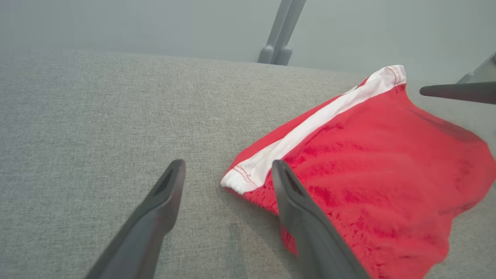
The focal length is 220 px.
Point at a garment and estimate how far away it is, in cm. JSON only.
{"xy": [394, 170], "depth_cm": 19.2}
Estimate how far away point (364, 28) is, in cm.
60.1
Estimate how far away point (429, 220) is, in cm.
17.0
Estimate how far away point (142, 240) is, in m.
0.07
